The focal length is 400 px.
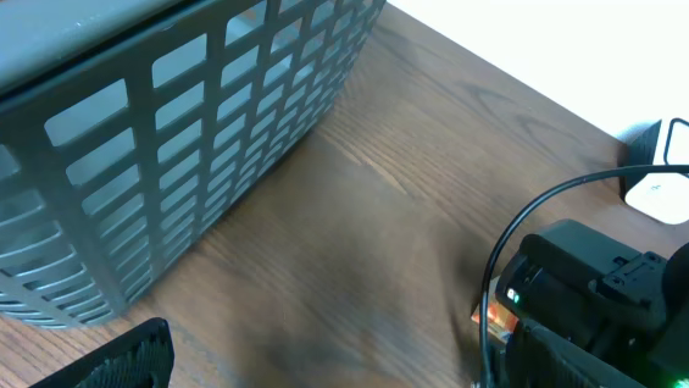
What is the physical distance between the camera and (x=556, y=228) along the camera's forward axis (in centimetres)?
22.7

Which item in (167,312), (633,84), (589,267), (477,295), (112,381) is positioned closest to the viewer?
(112,381)

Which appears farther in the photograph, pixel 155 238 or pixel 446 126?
pixel 446 126

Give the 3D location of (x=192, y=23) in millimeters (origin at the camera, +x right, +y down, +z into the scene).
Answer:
(-45, -50, 116)

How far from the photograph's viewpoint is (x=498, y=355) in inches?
12.02

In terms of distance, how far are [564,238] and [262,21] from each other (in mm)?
193

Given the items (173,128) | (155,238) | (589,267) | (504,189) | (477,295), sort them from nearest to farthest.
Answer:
(173,128)
(589,267)
(155,238)
(477,295)
(504,189)

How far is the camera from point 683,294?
0.176 meters

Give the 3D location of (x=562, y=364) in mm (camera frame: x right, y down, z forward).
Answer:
(41, 32, 74)

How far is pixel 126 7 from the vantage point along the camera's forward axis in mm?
83

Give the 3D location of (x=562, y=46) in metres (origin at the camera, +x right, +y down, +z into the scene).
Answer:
(0.311, -0.210, 0.569)

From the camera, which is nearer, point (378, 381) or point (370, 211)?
point (378, 381)

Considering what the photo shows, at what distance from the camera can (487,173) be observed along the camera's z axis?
1.615ft

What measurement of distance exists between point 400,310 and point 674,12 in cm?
49.7

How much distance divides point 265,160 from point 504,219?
28.8 cm

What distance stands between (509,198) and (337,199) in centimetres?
21.9

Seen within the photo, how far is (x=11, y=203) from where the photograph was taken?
4.90 inches

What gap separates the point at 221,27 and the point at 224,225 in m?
0.245

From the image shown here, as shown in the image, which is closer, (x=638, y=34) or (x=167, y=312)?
(x=167, y=312)

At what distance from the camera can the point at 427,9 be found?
618 millimetres

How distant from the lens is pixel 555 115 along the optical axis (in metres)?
0.605

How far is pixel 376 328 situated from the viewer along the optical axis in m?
0.347

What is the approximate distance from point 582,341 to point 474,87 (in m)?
0.450
